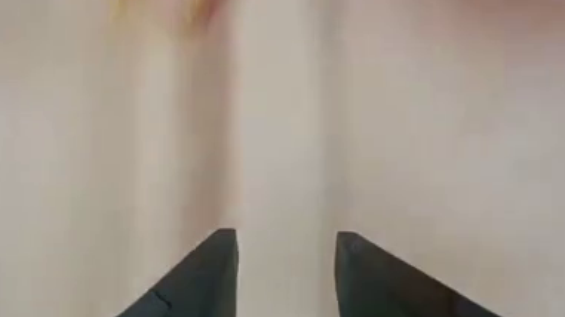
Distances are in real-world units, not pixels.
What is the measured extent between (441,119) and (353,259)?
4.72 inches

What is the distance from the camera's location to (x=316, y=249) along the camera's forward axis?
199mm

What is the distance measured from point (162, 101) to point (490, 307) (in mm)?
160

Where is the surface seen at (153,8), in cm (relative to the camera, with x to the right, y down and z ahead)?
(-6.1, -7.1, 22.4)

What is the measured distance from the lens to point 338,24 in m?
0.207

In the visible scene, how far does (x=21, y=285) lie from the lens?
0.223 metres

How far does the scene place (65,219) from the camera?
0.728 ft

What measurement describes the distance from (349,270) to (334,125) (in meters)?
0.114

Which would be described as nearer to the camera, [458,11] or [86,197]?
[458,11]

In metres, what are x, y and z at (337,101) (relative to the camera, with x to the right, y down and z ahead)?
(0.022, -0.024, 0.204)

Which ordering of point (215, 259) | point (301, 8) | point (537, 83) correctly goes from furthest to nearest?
point (301, 8) → point (537, 83) → point (215, 259)

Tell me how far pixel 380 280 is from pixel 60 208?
18.8 cm

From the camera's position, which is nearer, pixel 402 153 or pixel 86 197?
pixel 402 153

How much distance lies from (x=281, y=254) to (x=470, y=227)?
7.5cm

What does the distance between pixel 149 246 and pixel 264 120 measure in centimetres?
7.7

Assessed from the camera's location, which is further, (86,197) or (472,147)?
(86,197)

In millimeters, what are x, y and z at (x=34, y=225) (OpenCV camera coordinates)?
(-121, 33, 225)

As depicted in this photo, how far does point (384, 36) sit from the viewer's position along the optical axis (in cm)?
20.3

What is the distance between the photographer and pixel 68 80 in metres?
0.229

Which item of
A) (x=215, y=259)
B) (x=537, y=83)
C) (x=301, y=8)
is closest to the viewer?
(x=215, y=259)

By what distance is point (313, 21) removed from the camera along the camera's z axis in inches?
8.23

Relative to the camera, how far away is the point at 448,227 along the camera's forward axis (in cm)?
19.1

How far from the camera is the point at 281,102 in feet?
0.683
